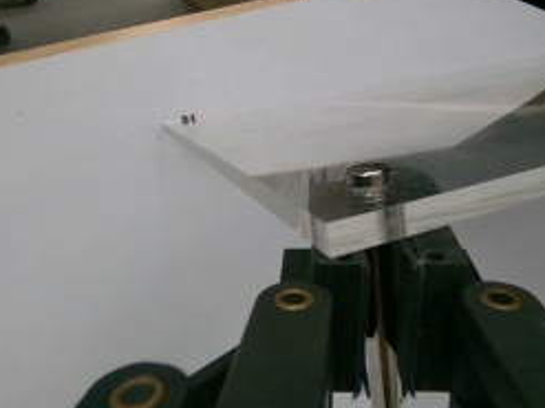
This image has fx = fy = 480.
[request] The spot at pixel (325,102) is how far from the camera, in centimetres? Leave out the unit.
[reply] 31.6
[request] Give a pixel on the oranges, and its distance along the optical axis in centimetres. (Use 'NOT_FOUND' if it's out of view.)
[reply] NOT_FOUND
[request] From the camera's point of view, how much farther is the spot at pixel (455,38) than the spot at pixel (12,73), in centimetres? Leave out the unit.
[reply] 5.4
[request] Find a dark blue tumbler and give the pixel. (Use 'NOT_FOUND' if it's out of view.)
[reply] NOT_FOUND
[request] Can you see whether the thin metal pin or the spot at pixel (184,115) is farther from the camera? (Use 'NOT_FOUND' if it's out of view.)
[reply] spot at pixel (184,115)
